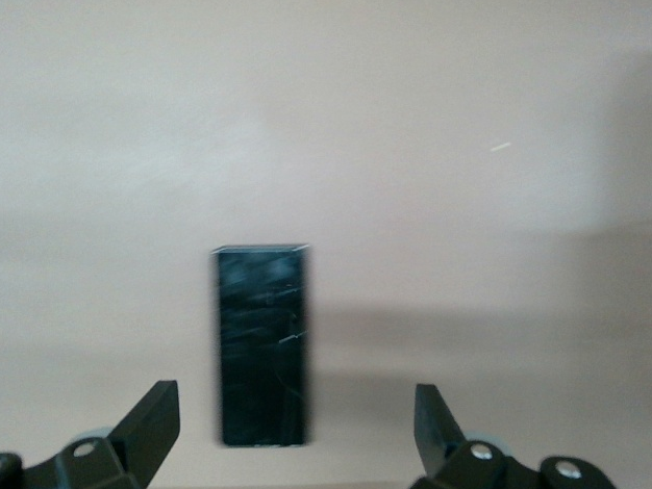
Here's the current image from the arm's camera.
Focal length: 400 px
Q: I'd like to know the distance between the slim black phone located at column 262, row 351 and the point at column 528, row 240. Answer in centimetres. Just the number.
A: 23.4
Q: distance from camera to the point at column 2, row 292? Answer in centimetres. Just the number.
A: 31.8
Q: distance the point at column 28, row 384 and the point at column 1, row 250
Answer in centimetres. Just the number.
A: 10.9
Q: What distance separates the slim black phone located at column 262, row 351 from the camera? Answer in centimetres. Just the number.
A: 32.3
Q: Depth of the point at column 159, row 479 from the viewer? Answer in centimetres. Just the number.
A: 32.2
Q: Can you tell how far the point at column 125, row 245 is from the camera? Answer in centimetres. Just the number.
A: 32.1
